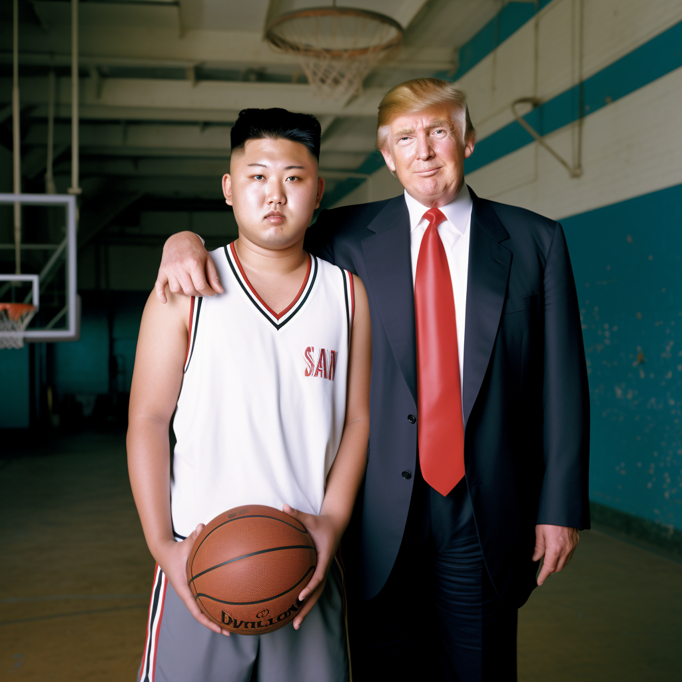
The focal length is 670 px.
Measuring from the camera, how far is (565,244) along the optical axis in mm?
1733

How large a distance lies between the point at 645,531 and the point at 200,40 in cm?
582

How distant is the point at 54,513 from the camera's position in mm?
5613

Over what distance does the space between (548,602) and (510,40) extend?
184 inches

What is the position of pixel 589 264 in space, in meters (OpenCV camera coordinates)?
(1.85, -0.57, 4.99)

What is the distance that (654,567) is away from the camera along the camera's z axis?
3906 millimetres

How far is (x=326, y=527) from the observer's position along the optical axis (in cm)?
135

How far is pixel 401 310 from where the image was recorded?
159 centimetres

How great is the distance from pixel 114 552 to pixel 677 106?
454 centimetres

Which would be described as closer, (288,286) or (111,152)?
(288,286)

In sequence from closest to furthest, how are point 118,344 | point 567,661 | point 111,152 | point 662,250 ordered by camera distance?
point 567,661, point 662,250, point 111,152, point 118,344

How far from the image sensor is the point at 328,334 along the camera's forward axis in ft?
4.74

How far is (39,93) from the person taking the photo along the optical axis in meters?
7.48

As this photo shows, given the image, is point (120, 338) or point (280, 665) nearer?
point (280, 665)

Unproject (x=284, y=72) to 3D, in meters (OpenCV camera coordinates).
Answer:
(-0.62, -2.97, 7.39)

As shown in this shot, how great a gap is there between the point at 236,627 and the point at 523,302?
981 millimetres

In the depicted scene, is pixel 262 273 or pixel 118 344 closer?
pixel 262 273

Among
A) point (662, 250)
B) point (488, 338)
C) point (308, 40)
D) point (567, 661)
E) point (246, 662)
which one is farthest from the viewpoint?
point (308, 40)

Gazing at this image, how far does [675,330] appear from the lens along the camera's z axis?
4.13 m

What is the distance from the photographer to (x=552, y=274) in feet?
5.46

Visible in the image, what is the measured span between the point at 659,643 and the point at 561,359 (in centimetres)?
208

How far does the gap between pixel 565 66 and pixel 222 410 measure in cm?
477

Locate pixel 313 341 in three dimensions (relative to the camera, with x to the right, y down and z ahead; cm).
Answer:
(-6, 0, 142)
